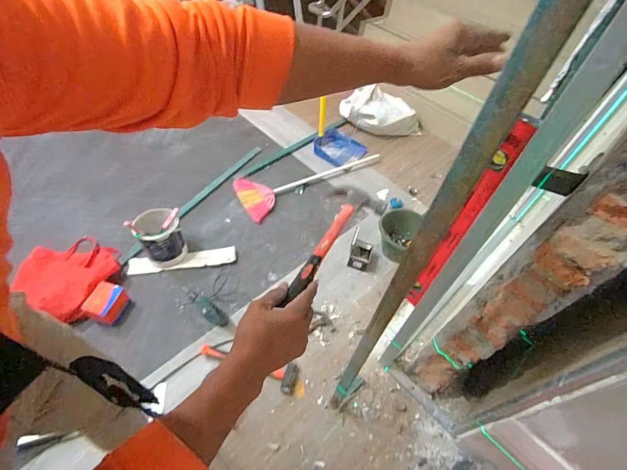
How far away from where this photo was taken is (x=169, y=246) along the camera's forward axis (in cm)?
144.6

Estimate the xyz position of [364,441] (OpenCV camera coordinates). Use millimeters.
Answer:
(169, 688, 1110)

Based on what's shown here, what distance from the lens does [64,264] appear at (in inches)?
54.06

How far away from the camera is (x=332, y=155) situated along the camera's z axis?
79.69 inches

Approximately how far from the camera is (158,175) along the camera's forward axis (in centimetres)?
180.3

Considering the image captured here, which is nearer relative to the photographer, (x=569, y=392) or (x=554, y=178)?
(x=554, y=178)

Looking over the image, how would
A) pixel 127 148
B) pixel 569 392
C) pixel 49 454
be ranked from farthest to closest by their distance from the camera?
pixel 127 148 > pixel 49 454 > pixel 569 392

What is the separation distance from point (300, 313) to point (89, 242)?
4.740 feet

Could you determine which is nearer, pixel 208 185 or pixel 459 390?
pixel 459 390

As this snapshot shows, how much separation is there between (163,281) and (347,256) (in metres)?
0.821

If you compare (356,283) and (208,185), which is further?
(208,185)

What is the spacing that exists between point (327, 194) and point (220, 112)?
1.475 meters

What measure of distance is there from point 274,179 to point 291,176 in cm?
10.1

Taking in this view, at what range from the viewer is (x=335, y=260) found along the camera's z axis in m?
1.573

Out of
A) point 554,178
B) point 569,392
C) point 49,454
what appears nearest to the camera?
point 554,178

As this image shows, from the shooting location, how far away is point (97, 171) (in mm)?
1783

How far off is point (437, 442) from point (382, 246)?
804 mm

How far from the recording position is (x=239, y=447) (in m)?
1.093

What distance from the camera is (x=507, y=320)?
869mm

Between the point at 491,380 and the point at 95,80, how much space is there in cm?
140.7

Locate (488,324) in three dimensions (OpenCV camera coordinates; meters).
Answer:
(0.483, 0.246, 0.921)

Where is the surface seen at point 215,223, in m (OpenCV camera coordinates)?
(-0.483, -0.054, 1.635)

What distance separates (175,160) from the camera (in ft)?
6.059
